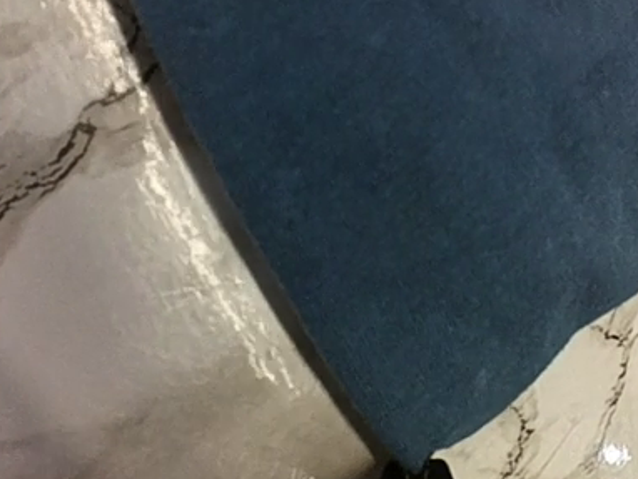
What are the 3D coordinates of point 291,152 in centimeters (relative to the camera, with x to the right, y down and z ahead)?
(-0.4, -1.3, 8.3)

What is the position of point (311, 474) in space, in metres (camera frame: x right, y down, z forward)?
(-0.002, 0.040, 0.092)

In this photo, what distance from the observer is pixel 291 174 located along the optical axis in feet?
0.28

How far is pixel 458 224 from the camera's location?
0.10m

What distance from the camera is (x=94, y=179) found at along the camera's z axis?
0.07 metres

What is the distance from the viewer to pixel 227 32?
77 mm

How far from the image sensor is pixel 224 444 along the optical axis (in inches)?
3.34

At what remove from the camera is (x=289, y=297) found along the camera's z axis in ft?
0.28

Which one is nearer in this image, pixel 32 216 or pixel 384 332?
pixel 32 216

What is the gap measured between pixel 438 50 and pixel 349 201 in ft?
0.10

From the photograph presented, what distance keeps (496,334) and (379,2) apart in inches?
2.53

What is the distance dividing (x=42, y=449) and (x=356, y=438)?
52 mm

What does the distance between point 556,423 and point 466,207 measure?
0.06m

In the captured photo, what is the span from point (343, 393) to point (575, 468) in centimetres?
7.0

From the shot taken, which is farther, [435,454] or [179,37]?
[435,454]

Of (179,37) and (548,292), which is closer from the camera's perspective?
(179,37)

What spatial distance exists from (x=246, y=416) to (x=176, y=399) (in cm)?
1.2

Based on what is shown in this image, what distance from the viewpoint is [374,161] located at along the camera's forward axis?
0.09 meters

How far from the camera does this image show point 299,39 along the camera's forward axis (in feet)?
0.27

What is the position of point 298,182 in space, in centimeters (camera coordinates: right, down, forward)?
(-0.3, -0.8, 8.5)

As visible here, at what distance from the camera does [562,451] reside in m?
0.12
